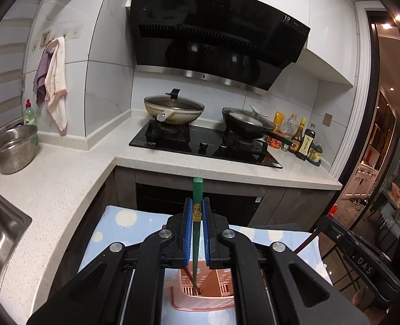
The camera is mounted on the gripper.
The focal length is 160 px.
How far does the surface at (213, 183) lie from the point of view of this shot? Roughly 658 mm.
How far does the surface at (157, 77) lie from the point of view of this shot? Roughly 945 mm.
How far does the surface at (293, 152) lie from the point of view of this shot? Roughly 1055 mm.
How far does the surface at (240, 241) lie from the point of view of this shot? Roughly 71 mm.
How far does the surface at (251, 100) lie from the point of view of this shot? Roughly 1067 mm.
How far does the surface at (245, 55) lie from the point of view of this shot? Roughly 764 mm.
